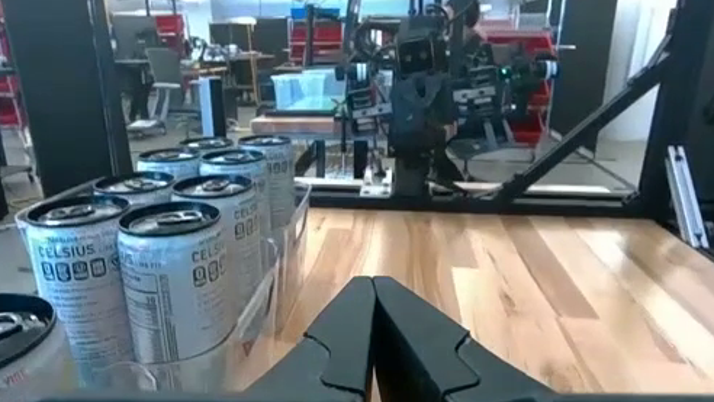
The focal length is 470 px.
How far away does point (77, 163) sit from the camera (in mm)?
2391

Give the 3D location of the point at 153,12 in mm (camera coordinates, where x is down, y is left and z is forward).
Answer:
(-1649, 1785, 4058)

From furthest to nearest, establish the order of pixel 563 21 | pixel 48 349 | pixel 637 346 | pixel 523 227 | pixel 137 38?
pixel 137 38
pixel 563 21
pixel 523 227
pixel 637 346
pixel 48 349

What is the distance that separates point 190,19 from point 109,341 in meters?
4.40

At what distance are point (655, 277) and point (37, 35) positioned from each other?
2.65 meters

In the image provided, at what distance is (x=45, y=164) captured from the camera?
7.615 ft

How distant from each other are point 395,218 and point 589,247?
265 millimetres

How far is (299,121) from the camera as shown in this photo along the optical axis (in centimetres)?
188.1

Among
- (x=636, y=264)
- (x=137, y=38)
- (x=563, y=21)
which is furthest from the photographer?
(x=137, y=38)

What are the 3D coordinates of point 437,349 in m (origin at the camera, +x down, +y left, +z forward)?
(0.022, -0.012, 0.070)

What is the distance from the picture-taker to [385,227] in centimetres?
68.4

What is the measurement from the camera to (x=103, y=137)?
7.958 feet

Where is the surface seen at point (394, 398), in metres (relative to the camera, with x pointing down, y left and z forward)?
(0.035, -0.007, 0.083)

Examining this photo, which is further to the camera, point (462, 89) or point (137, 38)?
point (137, 38)

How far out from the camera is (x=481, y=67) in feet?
1.92

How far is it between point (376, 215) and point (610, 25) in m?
3.57

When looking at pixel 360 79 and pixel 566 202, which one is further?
pixel 566 202

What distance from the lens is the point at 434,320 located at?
0.266 ft

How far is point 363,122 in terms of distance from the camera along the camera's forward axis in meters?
0.60

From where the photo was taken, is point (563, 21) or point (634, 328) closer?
point (634, 328)

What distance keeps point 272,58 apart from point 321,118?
7.520 ft

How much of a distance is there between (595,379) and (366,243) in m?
0.32

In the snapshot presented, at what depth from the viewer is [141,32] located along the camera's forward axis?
13.099ft
